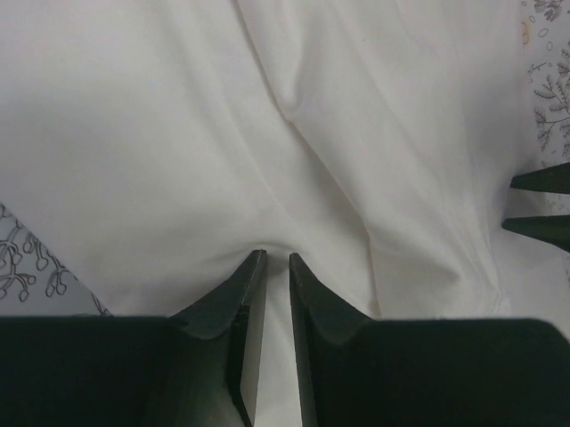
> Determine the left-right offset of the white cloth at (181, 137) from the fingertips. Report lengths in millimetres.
Left: 35mm
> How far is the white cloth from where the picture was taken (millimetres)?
132mm
